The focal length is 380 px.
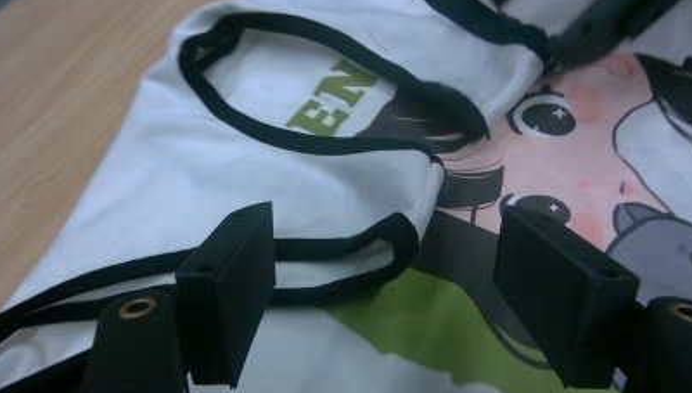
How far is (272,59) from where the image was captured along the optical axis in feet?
0.657

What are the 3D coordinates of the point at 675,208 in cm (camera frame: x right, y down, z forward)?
(11.2, 0.4, 12.5)

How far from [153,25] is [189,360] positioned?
24.6cm

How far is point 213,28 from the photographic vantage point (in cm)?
19.2

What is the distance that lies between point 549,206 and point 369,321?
0.076 m

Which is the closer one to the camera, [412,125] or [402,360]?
[402,360]

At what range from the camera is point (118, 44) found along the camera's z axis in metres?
0.242

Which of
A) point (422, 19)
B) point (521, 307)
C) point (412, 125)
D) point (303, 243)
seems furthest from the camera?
point (422, 19)

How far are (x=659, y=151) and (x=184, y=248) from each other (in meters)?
0.184

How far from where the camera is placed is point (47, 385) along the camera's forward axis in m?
0.059

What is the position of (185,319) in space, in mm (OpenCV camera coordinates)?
(-28, 22, 66)

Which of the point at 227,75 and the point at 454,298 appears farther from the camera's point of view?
the point at 227,75

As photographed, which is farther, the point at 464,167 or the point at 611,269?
the point at 464,167

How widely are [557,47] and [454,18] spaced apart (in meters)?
0.066

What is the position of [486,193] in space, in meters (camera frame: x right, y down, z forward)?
(0.053, -0.001, 0.141)

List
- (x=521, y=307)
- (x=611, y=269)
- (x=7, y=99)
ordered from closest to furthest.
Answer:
(x=611, y=269) → (x=521, y=307) → (x=7, y=99)

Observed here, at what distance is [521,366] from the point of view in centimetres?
11.1

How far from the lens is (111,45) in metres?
0.241

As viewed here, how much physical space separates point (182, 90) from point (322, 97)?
0.234 feet

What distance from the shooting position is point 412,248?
4.53 inches

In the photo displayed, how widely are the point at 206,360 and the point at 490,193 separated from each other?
112 mm

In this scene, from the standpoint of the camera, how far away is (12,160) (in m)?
0.205

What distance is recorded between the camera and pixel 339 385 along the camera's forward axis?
0.118m
